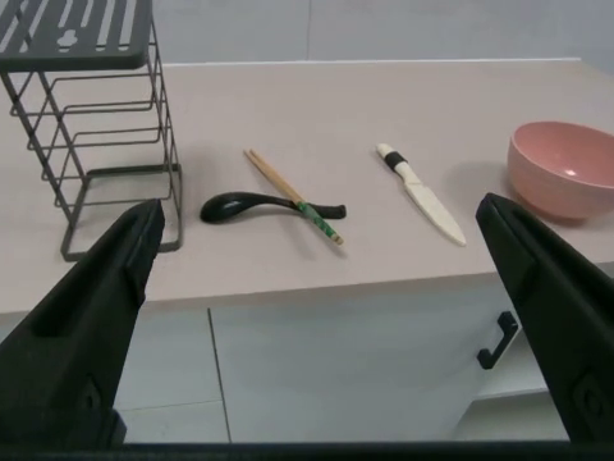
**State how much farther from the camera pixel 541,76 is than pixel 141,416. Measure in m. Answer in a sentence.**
Depth difference is 0.338 m.

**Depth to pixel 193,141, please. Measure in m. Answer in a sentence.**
That's 0.603 m.

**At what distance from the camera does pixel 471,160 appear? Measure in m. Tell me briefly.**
Close to 0.601 m.

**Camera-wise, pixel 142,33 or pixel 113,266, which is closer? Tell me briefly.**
Pixel 113,266, I think.

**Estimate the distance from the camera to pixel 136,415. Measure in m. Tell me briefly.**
0.547 m.

